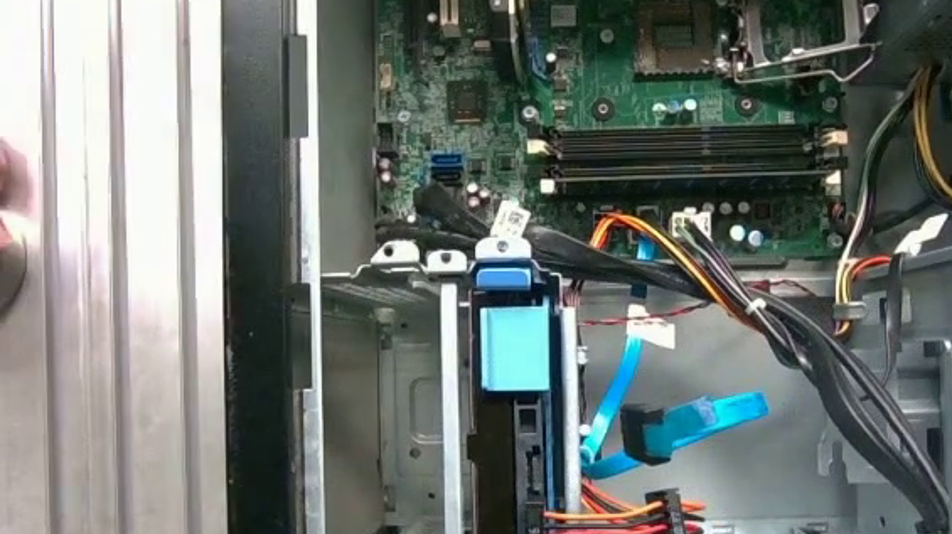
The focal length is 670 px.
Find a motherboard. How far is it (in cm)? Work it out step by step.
Position in the image: (578, 71)
Endpoints: (378, 90), (841, 90)
Size in pixels = 841 - 378 = 463 px
Actual size ≈ 24.3 cm
Depth = focal length * actual size / size in pixels = 670 * 24.3 / 463 = 35.2 cm
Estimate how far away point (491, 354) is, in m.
0.209
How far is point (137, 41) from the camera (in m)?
0.380
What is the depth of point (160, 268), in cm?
37.6
